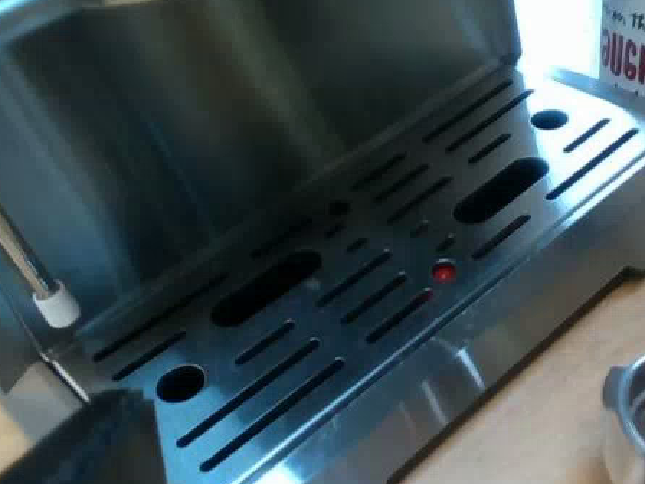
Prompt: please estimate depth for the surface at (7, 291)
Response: 34.3 cm

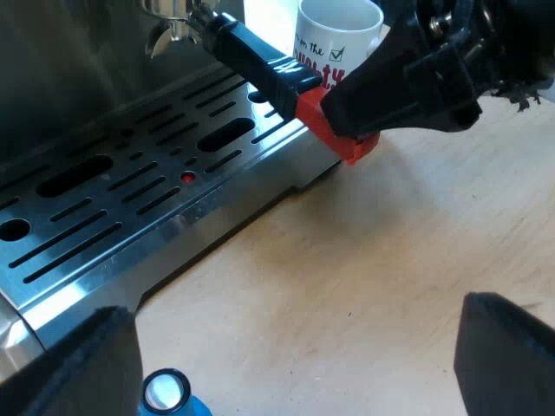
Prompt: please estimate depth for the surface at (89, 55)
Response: 37.1 cm

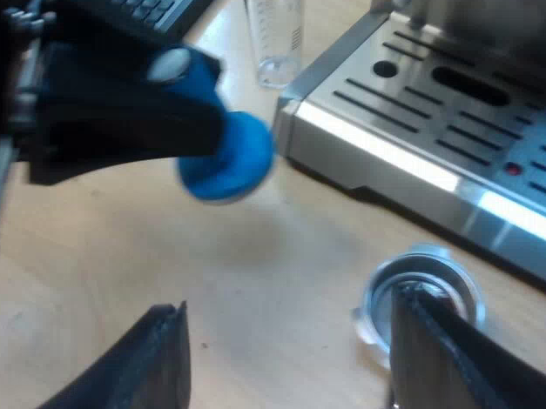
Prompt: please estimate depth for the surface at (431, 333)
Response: 9.3 cm

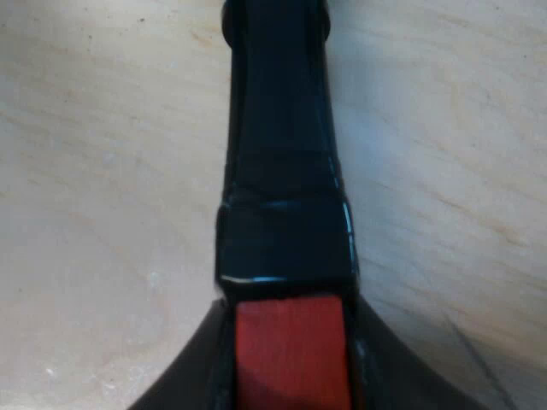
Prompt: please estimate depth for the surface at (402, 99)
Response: 16.2 cm

